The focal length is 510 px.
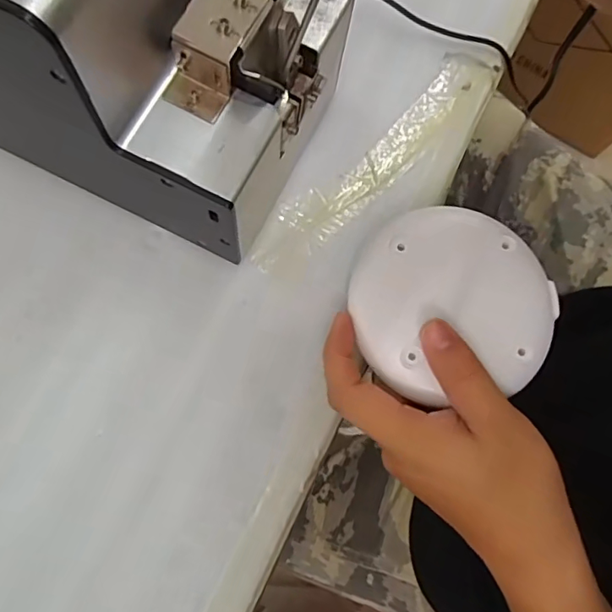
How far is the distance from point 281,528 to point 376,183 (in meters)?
0.195

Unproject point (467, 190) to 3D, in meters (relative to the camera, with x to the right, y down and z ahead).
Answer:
(0.162, -0.116, 0.511)

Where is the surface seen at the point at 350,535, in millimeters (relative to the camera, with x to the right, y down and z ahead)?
(37, 194, 430)

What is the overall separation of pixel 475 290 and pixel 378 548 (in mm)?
270

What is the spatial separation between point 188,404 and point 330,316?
8.7 cm

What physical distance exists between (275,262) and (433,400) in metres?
0.110

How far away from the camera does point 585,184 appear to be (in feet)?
1.587

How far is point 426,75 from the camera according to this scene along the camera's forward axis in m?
0.318

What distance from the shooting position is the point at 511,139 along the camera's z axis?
49.9 centimetres

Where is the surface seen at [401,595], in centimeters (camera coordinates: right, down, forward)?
(8.1, 24.3, 42.7)

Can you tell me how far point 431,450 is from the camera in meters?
0.231

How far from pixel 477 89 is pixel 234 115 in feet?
0.597

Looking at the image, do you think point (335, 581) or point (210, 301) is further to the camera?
point (335, 581)

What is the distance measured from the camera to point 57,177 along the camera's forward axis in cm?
28.0

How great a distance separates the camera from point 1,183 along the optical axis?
279mm

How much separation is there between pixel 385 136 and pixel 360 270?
0.300 feet

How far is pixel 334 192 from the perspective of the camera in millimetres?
295

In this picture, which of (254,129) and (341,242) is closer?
(254,129)

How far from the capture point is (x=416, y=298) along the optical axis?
257 millimetres

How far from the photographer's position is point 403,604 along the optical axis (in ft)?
1.415

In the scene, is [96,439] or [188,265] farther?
[188,265]

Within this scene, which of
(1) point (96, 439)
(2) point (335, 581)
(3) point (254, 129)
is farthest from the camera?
(2) point (335, 581)

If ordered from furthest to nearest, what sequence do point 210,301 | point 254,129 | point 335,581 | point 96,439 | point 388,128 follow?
point 335,581 > point 388,128 > point 210,301 > point 96,439 > point 254,129
